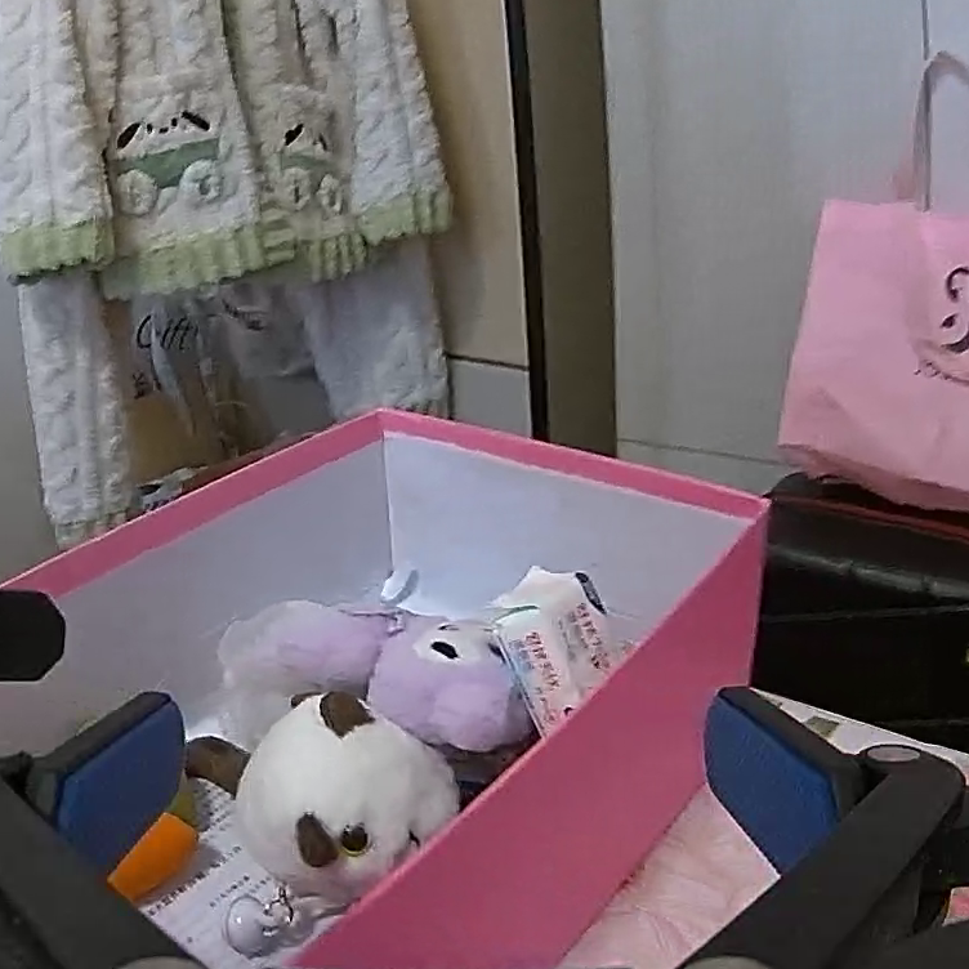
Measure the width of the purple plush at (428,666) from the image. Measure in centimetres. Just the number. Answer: 5.0
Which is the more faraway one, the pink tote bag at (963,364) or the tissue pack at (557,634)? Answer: pink tote bag
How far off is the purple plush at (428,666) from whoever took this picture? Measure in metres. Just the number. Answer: 0.316
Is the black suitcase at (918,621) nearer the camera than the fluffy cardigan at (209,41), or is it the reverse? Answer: black suitcase
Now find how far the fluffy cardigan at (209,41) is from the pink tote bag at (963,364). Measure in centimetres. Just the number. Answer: 83.5
